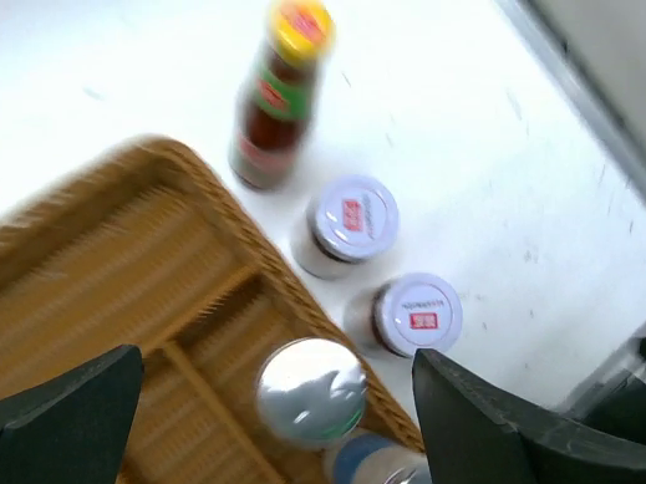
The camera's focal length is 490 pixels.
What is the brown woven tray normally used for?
Holding and sorting small items

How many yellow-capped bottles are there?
There is one yellow-capped bottle.

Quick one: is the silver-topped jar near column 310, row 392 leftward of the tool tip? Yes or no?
No.

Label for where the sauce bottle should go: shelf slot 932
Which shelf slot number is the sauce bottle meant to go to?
Shelf slot 932

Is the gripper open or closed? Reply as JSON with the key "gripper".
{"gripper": "open"}

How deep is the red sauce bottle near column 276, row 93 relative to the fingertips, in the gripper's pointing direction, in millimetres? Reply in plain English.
Around 198 mm to go.

